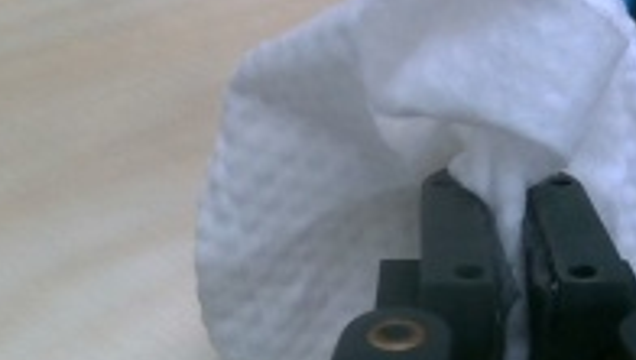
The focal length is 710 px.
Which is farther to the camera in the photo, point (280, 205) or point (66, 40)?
point (66, 40)

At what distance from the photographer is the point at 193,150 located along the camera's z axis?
152mm

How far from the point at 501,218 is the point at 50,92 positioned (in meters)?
0.105

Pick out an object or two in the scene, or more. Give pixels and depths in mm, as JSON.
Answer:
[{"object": "white wipe", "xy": [455, 115], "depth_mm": 87}]

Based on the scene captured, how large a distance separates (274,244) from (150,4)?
0.296 ft

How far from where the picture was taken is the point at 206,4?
0.548 feet

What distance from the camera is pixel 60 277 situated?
13.9cm

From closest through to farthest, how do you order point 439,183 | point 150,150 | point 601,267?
1. point 601,267
2. point 439,183
3. point 150,150

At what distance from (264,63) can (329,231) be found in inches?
0.94

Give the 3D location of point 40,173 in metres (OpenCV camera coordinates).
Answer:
(-0.053, -0.001, 0.147)

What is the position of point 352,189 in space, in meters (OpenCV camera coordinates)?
(0.005, 0.001, 0.094)

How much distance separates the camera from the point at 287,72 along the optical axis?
93mm

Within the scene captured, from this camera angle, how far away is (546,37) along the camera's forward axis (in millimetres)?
84

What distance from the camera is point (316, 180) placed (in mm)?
95

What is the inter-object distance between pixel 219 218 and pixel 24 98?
7.5 centimetres

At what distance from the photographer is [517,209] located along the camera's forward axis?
8.7 centimetres

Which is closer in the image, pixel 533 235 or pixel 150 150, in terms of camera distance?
pixel 533 235

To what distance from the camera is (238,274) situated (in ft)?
0.318
